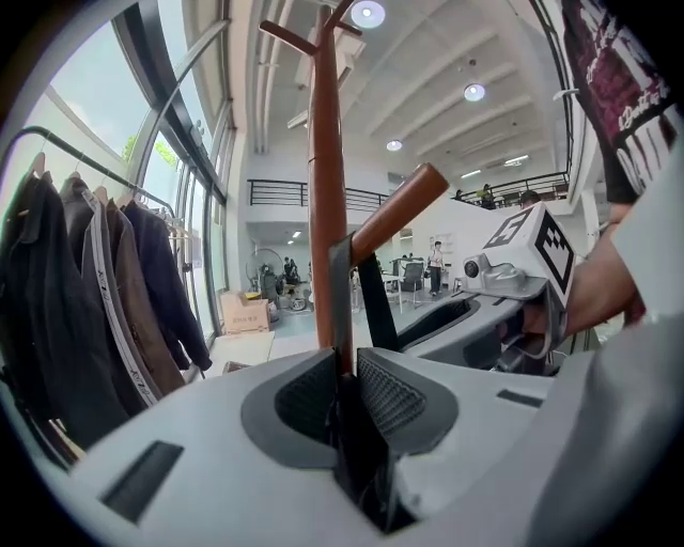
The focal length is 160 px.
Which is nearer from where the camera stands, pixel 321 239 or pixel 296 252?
pixel 321 239

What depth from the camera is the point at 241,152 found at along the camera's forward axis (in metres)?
2.919

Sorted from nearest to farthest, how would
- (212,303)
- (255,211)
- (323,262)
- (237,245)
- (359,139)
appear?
(323,262) → (212,303) → (237,245) → (255,211) → (359,139)

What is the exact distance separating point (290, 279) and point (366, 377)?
5.190 metres

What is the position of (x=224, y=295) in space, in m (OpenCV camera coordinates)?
(-1.899, 0.382, 2.225)

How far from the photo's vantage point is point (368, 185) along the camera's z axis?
5.177 meters

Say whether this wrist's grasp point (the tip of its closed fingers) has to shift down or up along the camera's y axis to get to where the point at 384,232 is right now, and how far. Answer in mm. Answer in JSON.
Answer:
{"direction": "up", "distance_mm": 75}

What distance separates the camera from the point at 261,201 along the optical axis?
165.90 inches

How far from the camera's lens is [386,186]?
5.421 metres

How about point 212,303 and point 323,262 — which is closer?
point 323,262

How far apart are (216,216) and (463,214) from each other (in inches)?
266.20

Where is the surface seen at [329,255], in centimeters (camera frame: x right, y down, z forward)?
(-1.0, -1.1, 11.5)

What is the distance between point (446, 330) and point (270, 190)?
209.85 inches

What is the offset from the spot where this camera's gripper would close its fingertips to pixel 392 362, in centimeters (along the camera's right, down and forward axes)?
(1.6, -0.9, -3.9)

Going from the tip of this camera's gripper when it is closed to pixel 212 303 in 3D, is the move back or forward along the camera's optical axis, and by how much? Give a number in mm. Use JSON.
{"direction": "forward", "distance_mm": 1972}

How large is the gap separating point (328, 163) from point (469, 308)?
16.4 centimetres

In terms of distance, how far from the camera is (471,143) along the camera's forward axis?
420.7 cm

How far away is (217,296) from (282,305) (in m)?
1.614

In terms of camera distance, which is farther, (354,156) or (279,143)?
(354,156)

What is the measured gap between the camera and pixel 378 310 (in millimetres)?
106

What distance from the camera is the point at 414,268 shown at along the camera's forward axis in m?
3.827

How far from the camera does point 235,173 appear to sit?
9.614 ft

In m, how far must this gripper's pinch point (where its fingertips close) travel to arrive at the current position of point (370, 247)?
0.071

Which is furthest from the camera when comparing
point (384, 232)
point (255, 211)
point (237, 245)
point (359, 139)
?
point (359, 139)

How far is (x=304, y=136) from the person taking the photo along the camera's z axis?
4257 millimetres

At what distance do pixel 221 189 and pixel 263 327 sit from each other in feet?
8.926

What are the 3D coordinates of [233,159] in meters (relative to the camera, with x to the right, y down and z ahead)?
(-2.562, -2.602, 2.865)
